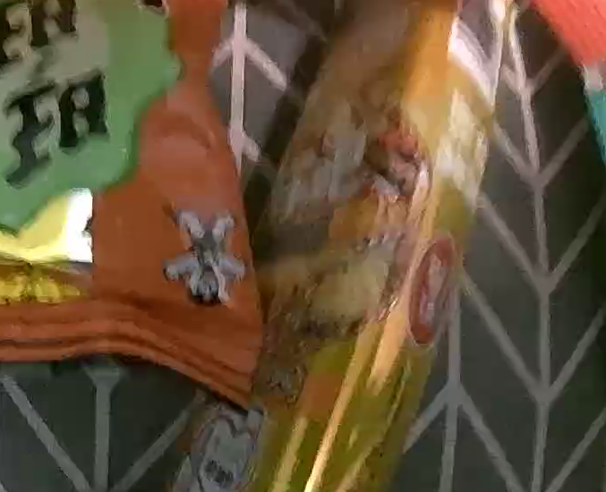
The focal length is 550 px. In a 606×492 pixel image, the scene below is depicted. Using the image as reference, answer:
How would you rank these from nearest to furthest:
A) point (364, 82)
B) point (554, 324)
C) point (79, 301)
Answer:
point (79, 301) → point (364, 82) → point (554, 324)

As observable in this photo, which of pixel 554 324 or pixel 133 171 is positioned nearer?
pixel 133 171

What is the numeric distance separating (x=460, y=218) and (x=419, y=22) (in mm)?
44

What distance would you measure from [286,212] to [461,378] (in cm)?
6.3

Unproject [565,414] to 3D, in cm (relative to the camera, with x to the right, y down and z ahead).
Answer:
(7.6, 4.3, 13.9)

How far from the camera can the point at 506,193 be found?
0.493 feet

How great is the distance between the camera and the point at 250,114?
146 millimetres

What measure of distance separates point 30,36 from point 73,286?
0.191 ft

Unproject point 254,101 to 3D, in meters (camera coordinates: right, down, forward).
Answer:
(-0.012, -0.040, 0.147)

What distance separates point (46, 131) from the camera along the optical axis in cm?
10.1

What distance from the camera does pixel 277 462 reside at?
0.288 ft

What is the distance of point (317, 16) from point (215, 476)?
0.13 metres

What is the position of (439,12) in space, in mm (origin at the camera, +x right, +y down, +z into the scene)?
(31, -53, 112)

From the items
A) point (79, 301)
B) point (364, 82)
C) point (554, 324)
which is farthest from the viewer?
point (554, 324)

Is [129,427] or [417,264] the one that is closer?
[417,264]

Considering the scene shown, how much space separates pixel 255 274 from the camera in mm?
113

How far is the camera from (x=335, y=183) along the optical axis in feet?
0.36

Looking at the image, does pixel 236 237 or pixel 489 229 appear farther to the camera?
pixel 489 229

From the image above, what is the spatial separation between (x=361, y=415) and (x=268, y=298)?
3.0 centimetres

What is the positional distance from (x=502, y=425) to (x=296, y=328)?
0.07 m

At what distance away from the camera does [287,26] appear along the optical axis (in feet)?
0.51

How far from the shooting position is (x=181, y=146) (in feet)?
0.35

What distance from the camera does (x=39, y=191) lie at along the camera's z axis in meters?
0.10
